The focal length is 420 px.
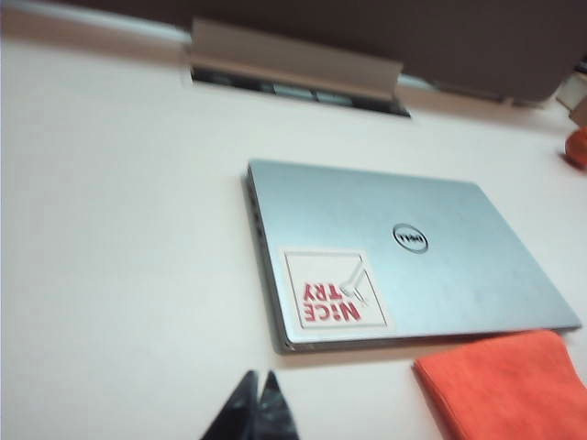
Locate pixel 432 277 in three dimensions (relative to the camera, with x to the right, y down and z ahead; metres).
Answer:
(0.131, 0.056, 0.418)

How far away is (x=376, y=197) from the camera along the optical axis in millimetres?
491

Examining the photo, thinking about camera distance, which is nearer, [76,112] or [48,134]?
[48,134]

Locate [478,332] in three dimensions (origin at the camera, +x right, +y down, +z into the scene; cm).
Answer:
(16.1, 10.1, 38.1)

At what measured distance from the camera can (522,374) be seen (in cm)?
36.7

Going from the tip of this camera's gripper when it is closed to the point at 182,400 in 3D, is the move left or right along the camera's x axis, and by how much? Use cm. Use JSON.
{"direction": "left", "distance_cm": 6.9}

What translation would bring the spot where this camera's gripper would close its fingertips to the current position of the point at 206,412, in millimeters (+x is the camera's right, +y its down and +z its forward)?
(-53, 88, 182)

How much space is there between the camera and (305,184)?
465 millimetres

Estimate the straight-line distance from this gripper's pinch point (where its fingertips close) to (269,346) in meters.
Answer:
0.239

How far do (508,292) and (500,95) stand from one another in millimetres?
644

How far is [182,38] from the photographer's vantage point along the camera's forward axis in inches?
27.84

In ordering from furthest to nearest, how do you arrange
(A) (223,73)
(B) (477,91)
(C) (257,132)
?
(B) (477,91) → (A) (223,73) → (C) (257,132)

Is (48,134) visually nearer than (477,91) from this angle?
Yes

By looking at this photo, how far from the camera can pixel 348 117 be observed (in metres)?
0.675

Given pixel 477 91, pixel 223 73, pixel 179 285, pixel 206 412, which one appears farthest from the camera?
pixel 477 91

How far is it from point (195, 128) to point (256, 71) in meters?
0.237

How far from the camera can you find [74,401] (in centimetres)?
25.7

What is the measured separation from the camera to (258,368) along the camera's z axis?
310mm

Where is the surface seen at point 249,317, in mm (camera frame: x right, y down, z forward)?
(-42, 79, 340)

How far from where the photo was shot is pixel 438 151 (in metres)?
0.679

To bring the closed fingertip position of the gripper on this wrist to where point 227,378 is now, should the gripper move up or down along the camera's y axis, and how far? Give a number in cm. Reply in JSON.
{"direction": "down", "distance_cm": 7.4}

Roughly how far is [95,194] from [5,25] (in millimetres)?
373

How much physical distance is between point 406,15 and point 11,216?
2.234ft

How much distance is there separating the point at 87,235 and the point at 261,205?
0.510 ft

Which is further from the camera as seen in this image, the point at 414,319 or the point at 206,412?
the point at 414,319

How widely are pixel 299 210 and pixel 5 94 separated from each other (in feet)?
1.142

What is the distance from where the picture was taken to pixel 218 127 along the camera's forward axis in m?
0.537
